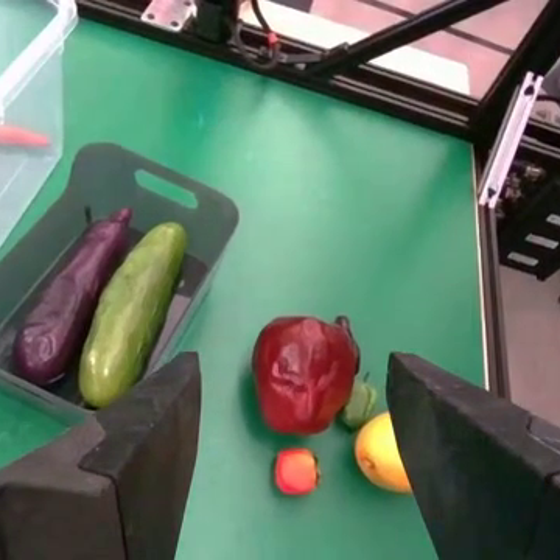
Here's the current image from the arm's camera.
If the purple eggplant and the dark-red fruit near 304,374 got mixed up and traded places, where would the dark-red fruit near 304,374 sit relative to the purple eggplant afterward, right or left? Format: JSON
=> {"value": "left"}
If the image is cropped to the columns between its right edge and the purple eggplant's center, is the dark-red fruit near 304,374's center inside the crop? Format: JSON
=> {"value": "yes"}
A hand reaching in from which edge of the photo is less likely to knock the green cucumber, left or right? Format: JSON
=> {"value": "right"}
